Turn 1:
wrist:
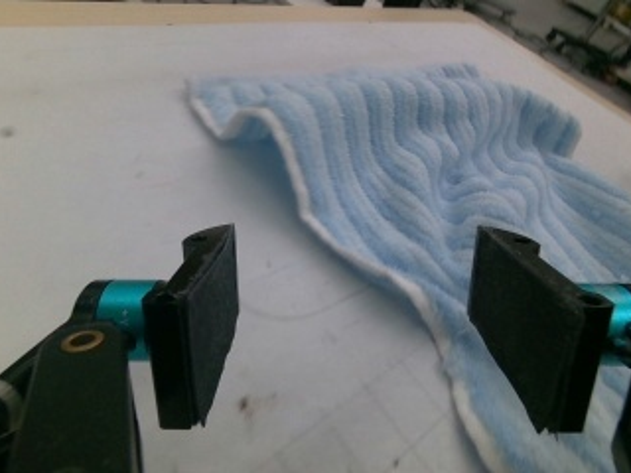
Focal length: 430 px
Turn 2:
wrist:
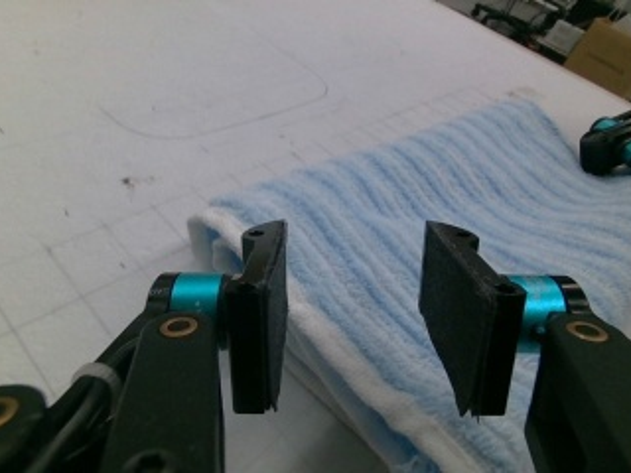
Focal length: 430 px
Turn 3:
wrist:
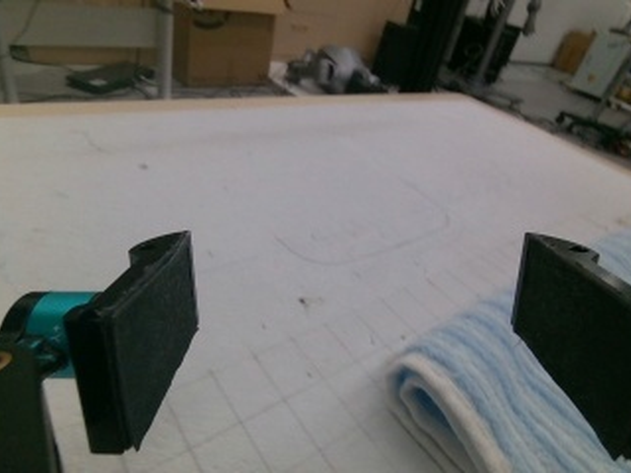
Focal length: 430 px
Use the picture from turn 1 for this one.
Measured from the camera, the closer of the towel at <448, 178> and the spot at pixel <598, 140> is the towel at <448, 178>.
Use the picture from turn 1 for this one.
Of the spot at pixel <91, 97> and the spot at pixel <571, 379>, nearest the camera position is the spot at pixel <571, 379>.
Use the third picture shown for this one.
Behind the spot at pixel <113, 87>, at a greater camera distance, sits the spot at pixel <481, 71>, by fifty inches.
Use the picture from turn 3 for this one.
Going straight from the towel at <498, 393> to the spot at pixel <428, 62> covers fifty-six inches.
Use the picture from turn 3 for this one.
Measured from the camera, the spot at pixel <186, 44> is eighty-six inches away.
